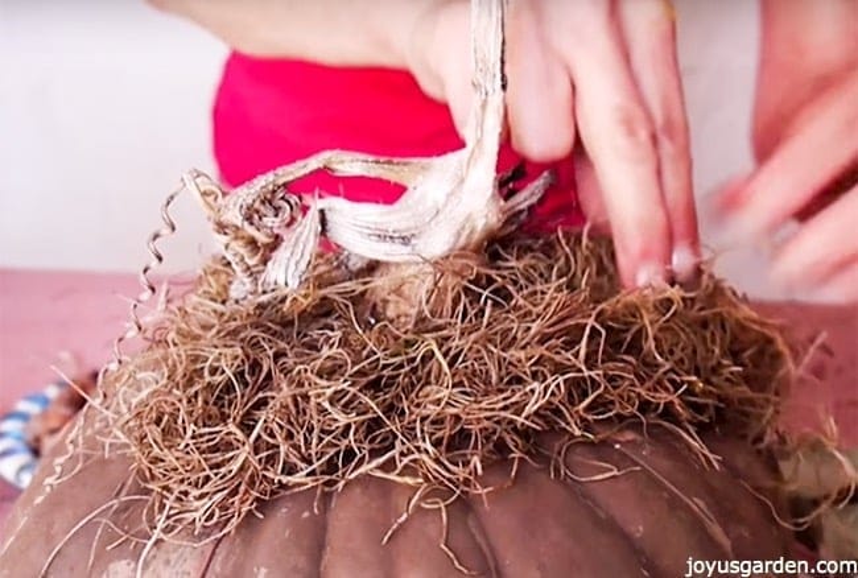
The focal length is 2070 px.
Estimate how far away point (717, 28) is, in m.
0.645
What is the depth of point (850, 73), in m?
0.612
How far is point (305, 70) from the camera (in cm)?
72.7
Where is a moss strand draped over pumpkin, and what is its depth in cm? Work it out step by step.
Pixel: (427, 376)
Opposite edges: (110, 413), (775, 334)
Span in the image = √((775 - 110)² + (413 - 334)²) = 670 px
Real span ≈ 19.0 cm
Distance = focal length · real span / span in the image = 2070 · 19.0 / 670 = 58.7 cm
